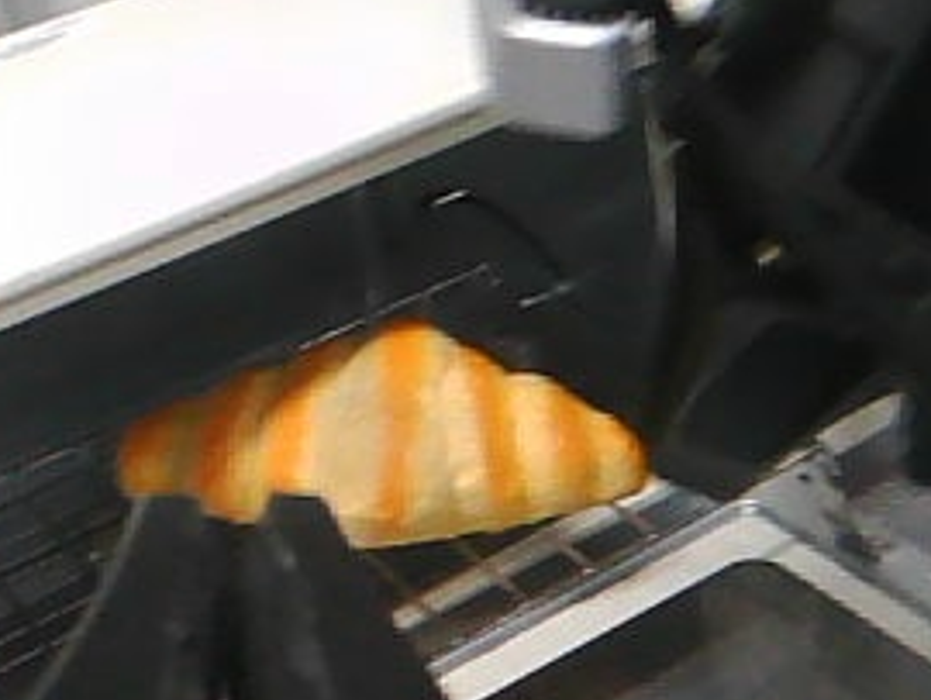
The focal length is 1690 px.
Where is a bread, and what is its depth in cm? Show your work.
Location: (401, 425)
Opposite edges: (120, 474), (584, 405)
Span in the image = √((584 − 120)² + (474 − 405)²) = 469 px
Real span ≈ 14.3 cm
Depth = focal length × real span / span in the image = 1690 × 14.3 / 469 = 51.5 cm
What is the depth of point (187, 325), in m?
0.627
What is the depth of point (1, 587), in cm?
55.6
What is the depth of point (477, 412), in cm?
48.6
